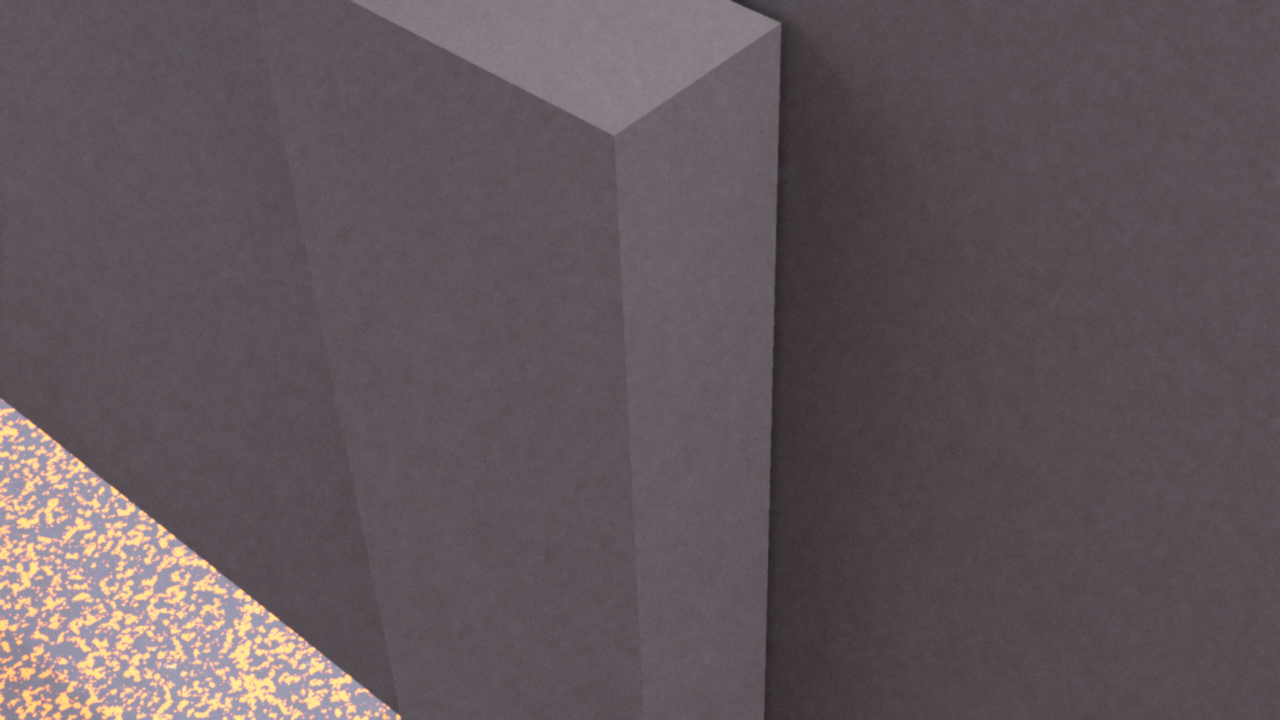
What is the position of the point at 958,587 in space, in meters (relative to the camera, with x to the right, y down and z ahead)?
(0.038, 0.027, 0.218)

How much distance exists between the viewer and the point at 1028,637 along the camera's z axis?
0.214 meters

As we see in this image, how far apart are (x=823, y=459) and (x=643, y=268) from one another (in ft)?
0.158

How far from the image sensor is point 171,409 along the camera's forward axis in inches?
14.54

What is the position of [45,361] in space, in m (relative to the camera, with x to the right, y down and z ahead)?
(-0.133, 0.000, 0.408)

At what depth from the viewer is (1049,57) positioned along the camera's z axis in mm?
165

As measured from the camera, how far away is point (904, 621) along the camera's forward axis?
229 millimetres

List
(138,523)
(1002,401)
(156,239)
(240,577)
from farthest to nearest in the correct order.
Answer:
(138,523) → (240,577) → (156,239) → (1002,401)

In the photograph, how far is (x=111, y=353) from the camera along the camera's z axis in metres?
0.376

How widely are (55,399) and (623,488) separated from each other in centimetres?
25.0

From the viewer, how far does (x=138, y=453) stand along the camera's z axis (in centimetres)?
39.8

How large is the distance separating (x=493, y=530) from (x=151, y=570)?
295mm

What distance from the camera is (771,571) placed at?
9.64 inches

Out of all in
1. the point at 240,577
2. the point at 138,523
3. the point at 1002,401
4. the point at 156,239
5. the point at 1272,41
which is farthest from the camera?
the point at 138,523

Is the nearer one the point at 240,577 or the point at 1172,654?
the point at 1172,654

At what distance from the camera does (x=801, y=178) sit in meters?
0.197

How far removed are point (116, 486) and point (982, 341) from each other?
0.919 ft

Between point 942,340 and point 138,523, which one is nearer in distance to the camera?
point 942,340

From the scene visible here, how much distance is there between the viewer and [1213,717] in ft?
0.651

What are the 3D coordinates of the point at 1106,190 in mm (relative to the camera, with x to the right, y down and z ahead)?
(43, -16, 169)

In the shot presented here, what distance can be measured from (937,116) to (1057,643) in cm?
6.8

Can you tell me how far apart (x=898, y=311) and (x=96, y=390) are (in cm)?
24.5
